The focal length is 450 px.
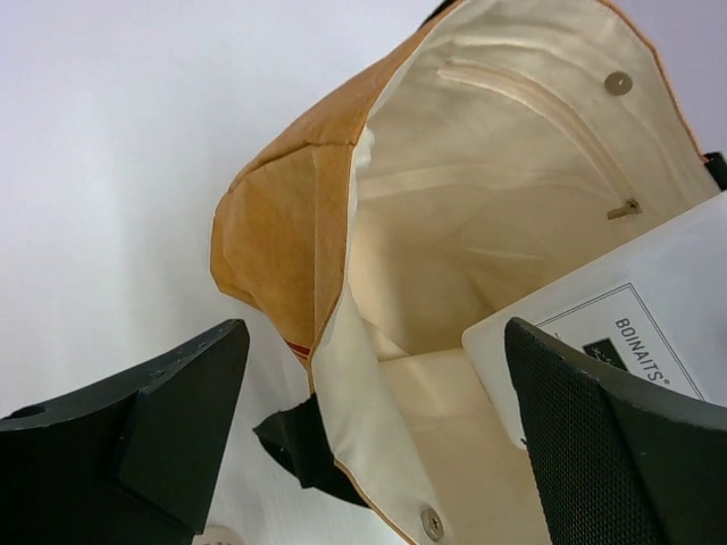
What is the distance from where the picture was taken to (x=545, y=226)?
0.347 m

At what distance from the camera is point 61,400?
0.083m

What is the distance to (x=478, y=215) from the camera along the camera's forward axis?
1.259 feet

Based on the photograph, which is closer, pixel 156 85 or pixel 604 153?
pixel 604 153

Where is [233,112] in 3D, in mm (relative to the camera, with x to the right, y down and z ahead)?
(-140, -165, 455)

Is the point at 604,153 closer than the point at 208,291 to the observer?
Yes

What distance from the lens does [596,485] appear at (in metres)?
0.086

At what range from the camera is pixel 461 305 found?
1.597 ft

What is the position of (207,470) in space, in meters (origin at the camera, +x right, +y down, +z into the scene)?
(-0.043, 0.052, 0.116)

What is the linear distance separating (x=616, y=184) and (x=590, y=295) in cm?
11.3

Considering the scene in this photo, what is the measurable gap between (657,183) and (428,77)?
14.5cm

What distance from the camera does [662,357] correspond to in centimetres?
19.4

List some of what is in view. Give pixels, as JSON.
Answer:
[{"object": "canvas bag", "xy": [283, 227]}]

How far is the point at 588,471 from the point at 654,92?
0.220 meters

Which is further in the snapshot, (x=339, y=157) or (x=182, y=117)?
(x=182, y=117)

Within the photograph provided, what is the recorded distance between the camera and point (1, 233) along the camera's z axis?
1.161 feet

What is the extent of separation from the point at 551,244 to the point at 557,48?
0.526 ft

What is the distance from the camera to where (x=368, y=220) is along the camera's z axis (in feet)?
1.445
